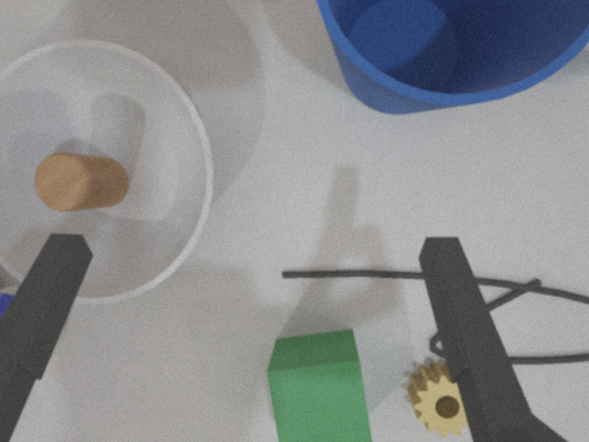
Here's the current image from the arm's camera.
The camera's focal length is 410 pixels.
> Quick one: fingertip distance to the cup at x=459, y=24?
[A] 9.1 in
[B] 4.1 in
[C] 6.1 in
C
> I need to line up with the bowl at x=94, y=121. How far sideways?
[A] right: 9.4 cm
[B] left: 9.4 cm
B
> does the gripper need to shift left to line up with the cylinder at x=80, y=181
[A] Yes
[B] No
A
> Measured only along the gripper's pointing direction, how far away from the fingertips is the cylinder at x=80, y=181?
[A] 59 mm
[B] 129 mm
A
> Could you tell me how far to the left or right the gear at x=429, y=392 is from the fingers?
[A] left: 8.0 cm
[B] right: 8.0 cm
B
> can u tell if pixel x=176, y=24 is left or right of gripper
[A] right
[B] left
B
